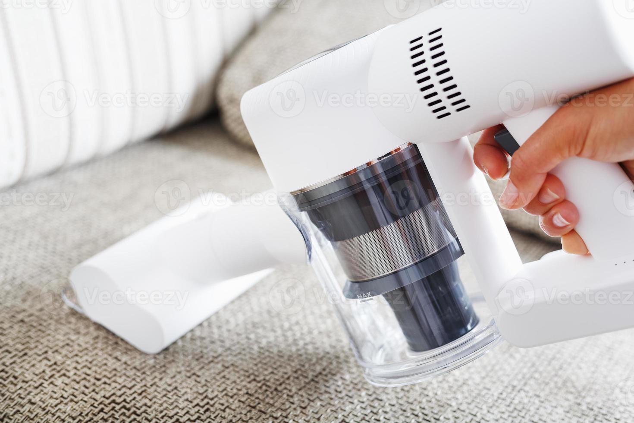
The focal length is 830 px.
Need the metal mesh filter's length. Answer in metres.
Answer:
Around 0.066 meters
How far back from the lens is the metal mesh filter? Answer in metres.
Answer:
Around 0.469 meters
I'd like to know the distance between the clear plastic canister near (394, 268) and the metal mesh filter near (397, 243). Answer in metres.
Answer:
Around 0.015 meters
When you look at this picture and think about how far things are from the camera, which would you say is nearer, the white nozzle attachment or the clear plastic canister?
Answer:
The clear plastic canister
